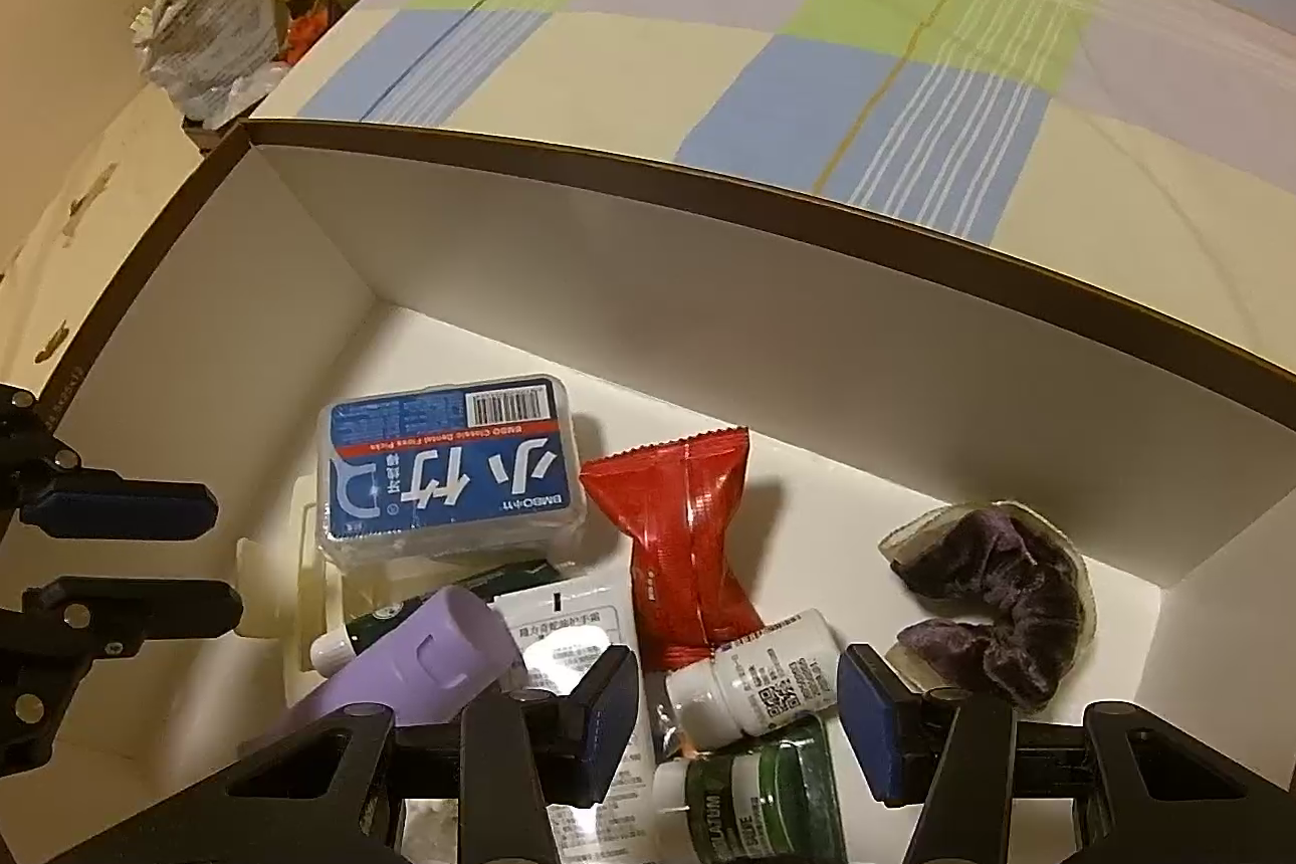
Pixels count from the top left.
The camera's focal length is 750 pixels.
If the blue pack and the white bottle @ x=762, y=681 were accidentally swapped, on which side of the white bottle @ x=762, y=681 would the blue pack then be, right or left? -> right
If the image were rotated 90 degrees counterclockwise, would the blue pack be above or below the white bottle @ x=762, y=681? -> below
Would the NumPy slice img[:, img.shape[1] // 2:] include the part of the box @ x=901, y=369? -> yes
